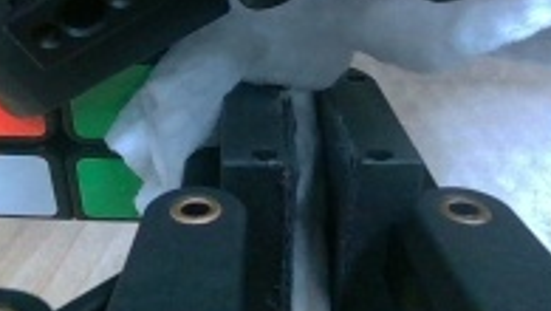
**Question:** Please determine whether pixel (108, 275) is closer to the camera than pixel (360, 295). (Y/N)
**Answer:** N

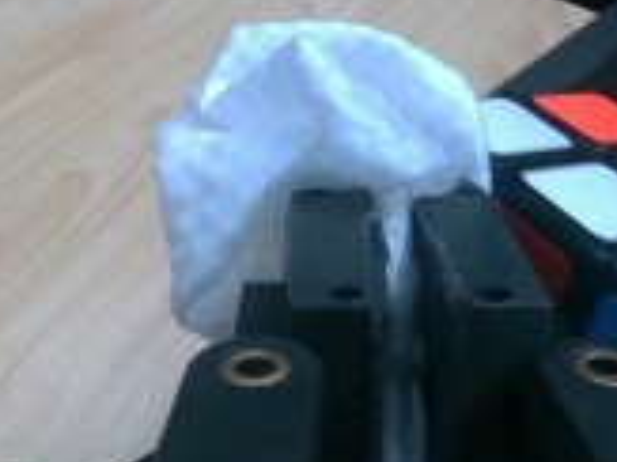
**Question:** Please determine whether the bunched white wet wipe near (308, 145) is closer to the camera than pixel (565, 157). (Y/N)
**Answer:** Y

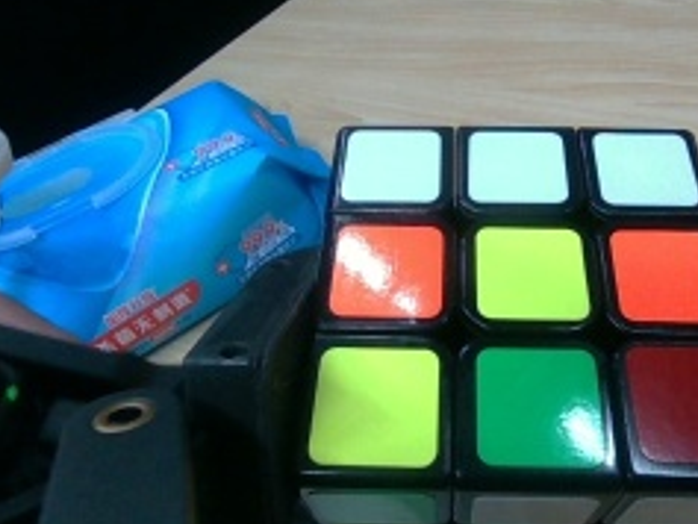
**Question:** Please determine whether the cube near (519, 310) is closer to the camera than pixel (307, 239). (Y/N)
**Answer:** Y

